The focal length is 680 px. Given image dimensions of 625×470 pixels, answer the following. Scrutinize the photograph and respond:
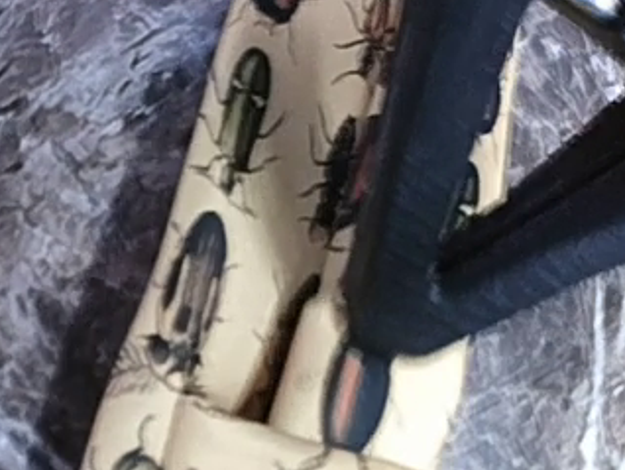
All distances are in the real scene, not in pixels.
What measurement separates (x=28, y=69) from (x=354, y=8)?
0.068 metres

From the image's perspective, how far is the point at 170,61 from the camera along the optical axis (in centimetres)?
12.6

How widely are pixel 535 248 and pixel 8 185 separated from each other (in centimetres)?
8.4

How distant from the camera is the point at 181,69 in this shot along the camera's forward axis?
0.126 meters

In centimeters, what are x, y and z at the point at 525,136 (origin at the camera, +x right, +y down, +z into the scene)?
(5.2, -2.5, 16.0)

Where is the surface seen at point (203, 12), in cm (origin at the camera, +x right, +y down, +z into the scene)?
(-2.2, -4.6, 13.3)

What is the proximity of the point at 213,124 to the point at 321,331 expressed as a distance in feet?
0.131

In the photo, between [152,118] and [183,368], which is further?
[152,118]

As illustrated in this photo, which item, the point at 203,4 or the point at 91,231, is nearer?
the point at 91,231

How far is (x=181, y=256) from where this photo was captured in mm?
103

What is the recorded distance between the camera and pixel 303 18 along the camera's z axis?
0.134 meters

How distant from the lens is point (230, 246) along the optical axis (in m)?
0.109

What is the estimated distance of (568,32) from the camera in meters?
0.184

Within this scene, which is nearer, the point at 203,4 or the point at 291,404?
the point at 291,404

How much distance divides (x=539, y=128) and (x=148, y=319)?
0.112 meters

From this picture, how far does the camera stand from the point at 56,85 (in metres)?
0.114

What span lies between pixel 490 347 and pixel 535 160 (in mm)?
51

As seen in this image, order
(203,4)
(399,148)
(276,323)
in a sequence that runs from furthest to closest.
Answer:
(203,4), (276,323), (399,148)

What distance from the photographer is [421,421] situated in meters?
0.108

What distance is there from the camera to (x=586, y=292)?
15.2 centimetres

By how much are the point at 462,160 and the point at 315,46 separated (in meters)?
0.059

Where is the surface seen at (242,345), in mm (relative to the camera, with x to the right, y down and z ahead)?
(-11, 17, 104)

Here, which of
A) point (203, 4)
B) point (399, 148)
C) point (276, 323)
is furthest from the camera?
point (203, 4)
